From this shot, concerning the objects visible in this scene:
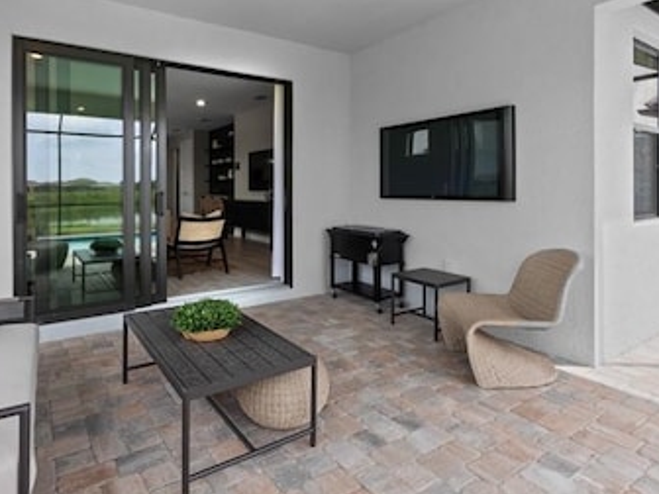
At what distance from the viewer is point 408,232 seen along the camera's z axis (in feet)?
14.7

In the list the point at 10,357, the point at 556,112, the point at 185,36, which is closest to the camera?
the point at 10,357

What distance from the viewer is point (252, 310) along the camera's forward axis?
4496mm

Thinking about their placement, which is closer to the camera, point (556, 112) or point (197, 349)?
point (197, 349)

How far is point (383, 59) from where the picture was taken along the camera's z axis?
451 cm

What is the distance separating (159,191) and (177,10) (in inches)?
64.8

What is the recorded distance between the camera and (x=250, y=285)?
5162 mm

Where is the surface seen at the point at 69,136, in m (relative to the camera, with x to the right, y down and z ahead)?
(-2.20, -0.95, 3.38)

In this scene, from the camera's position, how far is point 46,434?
7.31ft

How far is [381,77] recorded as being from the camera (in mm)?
4565

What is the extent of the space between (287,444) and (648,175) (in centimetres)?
352

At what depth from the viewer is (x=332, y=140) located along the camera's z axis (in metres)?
4.98

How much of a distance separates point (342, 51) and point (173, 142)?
7494 mm

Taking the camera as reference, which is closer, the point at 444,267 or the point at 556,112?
the point at 556,112

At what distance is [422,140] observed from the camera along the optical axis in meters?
4.16

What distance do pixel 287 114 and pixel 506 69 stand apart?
2.29 meters

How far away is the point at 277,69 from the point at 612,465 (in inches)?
162

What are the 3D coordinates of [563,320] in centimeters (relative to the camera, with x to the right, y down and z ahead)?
(167, 49, 328)

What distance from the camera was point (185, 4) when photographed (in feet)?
11.2

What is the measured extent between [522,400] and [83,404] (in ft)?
8.35

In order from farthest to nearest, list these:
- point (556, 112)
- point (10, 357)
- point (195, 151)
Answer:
point (195, 151)
point (556, 112)
point (10, 357)

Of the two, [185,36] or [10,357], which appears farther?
[185,36]

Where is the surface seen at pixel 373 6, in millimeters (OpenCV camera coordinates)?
(384, -2172, 3604)
